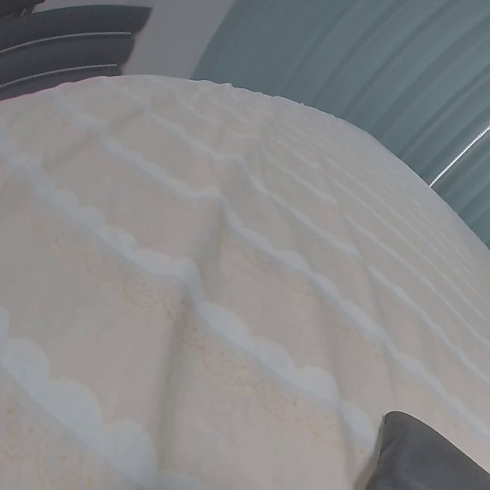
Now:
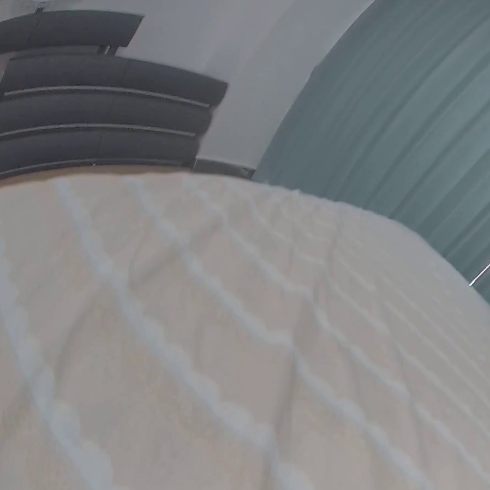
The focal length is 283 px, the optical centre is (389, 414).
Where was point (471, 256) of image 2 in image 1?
[429, 157]
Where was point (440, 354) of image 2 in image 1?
[395, 231]
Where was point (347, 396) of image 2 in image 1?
[287, 249]
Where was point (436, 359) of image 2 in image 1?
[391, 235]
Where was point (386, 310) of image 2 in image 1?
[331, 185]
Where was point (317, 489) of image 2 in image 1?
[253, 331]
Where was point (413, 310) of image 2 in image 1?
[364, 191]
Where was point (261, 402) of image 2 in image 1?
[183, 247]
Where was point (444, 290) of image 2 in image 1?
[398, 182]
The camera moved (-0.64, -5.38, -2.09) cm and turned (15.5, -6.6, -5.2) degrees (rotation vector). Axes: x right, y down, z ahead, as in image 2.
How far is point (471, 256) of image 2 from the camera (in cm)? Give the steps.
Match in image 1: (429, 157)
Lens distortion: too large to triangulate
Estimated depth ≈ 134.7 cm
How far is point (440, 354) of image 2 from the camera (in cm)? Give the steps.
Match in image 1: (395, 231)
Lens distortion: too large to triangulate
Estimated depth ≈ 41.1 cm
